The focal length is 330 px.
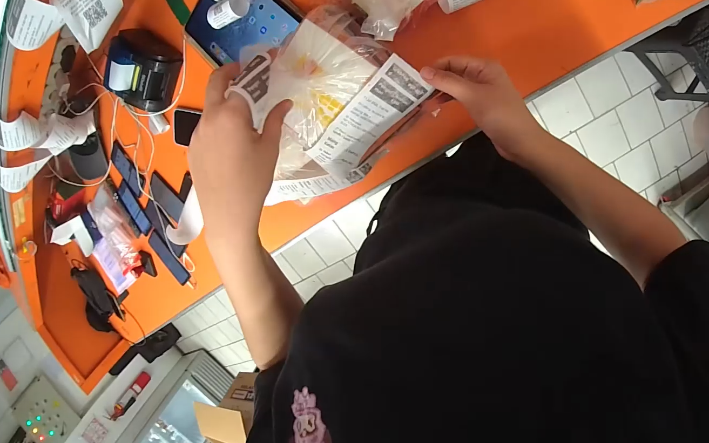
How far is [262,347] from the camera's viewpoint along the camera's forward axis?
0.330 meters

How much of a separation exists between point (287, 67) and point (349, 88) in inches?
2.57

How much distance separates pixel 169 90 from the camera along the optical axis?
0.566 m

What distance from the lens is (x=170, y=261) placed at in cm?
80.0

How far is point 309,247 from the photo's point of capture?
164.1cm

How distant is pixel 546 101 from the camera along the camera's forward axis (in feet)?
3.326

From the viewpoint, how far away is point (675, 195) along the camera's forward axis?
923 mm

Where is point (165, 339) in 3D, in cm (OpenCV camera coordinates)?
(-174.0, 107.6, 251.5)

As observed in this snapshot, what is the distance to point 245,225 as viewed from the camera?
256 mm

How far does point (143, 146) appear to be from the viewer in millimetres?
654

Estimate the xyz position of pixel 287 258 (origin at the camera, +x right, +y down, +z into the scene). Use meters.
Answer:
(-0.344, 0.188, 1.672)

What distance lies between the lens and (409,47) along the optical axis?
0.370 meters

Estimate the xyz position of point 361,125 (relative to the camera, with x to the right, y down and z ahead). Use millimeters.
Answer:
(6, -97, 329)
